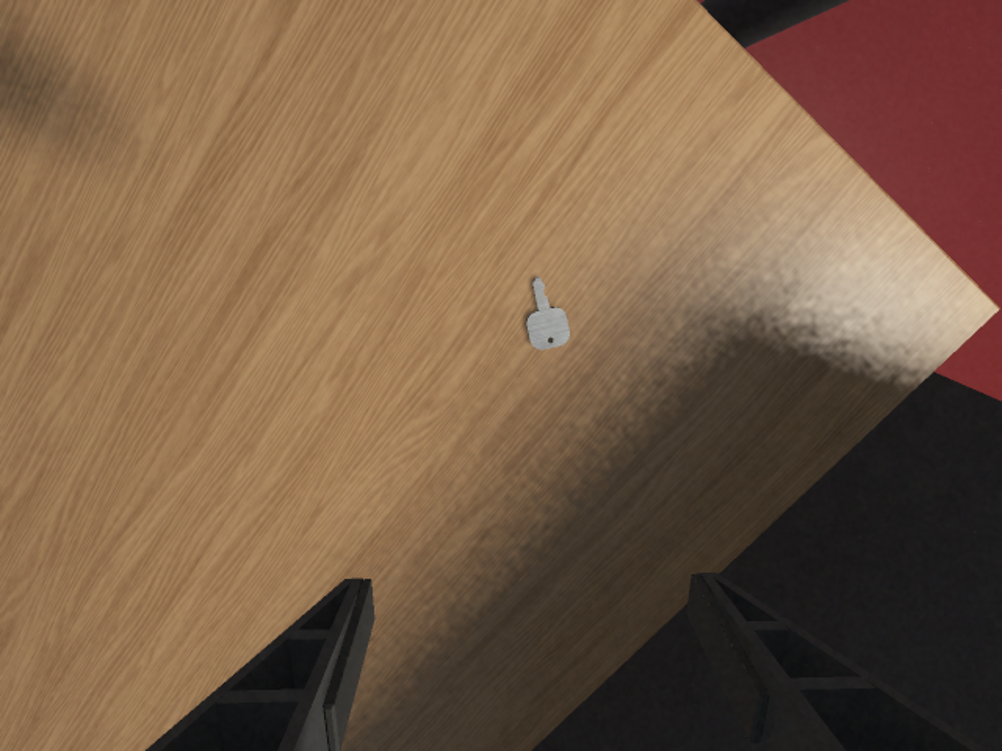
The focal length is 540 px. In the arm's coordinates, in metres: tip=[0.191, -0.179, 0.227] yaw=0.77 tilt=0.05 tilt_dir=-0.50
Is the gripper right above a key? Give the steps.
Key: at (547, 321)
Where the gripper would land: (493, 310)
Gap right in the image: about 0.035 m
Gap up in the image: about -0.007 m
Image right, in the arm's axes = (cos(yaw), sin(yaw)) = (cos(0.77), sin(0.77)) = (0.718, 0.696)
Image up, in the arm's axes = (-sin(yaw), cos(yaw)) = (-0.696, 0.718)
Move = gap right * image right + gap up * image up = 0.035 * (0.718, 0.696) + (-0.007) * (-0.696, 0.718) = (0.030, 0.019) m
Goal = tip + move = (0.191, -0.179) + (0.030, 0.019) = (0.221, -0.160) m
Length of the move = sqrt(0.030^2 + 0.019^2) = 0.036 m
Lined up (within 0.02 m)? 0.036 >= 0.02, so no
